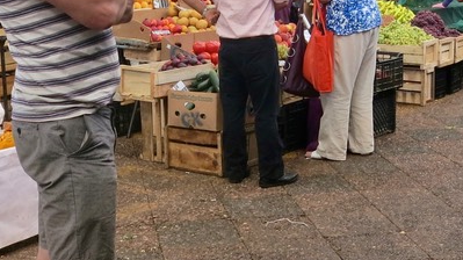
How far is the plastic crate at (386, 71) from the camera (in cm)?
692.6
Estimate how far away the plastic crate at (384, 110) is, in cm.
699.2
